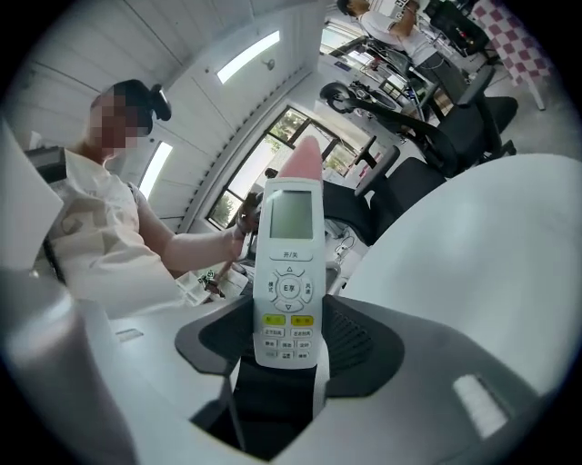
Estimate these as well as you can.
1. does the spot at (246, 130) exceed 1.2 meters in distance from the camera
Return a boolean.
true
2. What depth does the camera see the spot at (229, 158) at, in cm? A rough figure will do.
267 centimeters
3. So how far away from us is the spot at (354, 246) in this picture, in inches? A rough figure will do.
66 inches
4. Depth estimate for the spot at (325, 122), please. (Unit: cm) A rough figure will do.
260 centimeters
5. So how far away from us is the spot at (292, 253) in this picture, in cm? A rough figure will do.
10 centimeters
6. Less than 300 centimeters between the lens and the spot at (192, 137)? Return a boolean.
true
